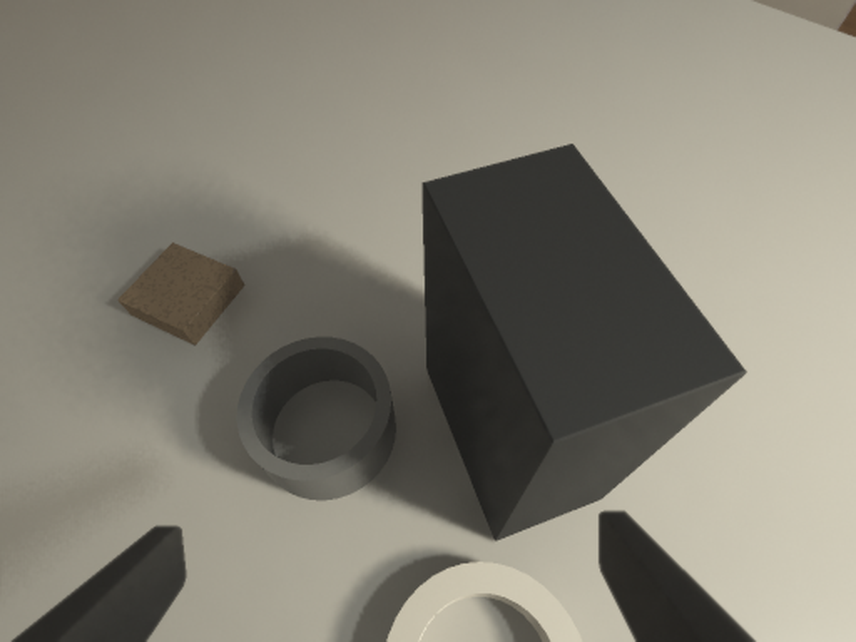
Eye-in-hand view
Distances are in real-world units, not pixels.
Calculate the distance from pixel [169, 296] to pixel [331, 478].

20 centimetres

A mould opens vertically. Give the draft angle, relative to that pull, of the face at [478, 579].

90 degrees

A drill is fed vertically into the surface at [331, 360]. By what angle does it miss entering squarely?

90 degrees

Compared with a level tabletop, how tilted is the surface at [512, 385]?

89 degrees

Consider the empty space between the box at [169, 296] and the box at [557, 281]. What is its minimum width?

17 centimetres

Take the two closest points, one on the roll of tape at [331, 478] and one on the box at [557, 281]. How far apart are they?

3 centimetres

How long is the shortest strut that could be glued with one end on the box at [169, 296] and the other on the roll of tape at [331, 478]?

8 centimetres

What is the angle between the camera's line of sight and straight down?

32 degrees

